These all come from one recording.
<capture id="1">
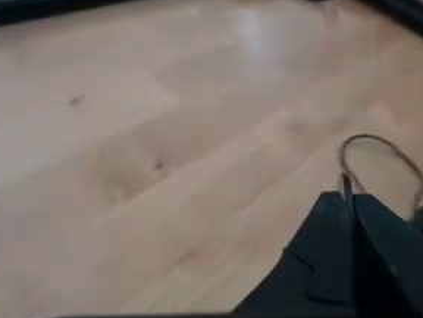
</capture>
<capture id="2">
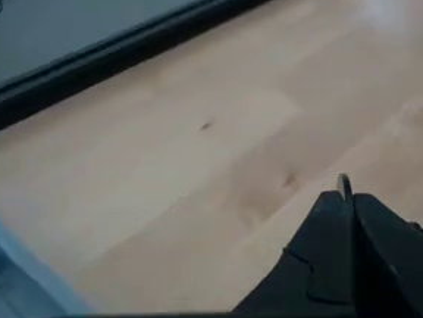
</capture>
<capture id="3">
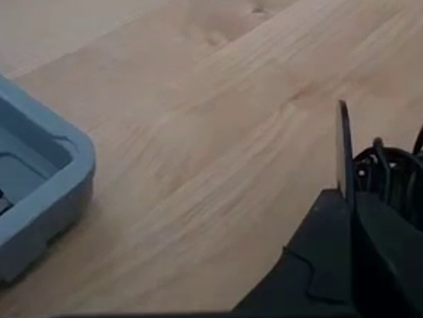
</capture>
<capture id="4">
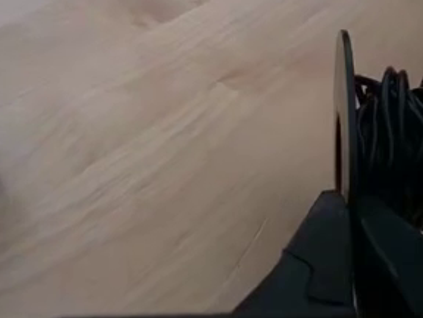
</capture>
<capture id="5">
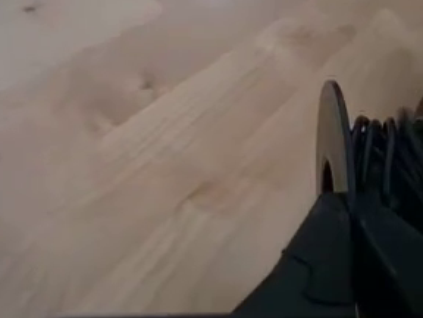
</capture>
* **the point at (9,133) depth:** 19.9 cm
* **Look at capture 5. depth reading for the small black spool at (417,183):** 10.8 cm
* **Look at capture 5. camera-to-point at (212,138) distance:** 21.8 cm
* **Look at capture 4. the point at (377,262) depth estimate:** 7.4 cm
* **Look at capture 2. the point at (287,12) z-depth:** 41.2 cm
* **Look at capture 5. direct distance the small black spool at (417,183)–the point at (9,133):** 15.4 cm
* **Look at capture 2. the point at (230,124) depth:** 31.5 cm
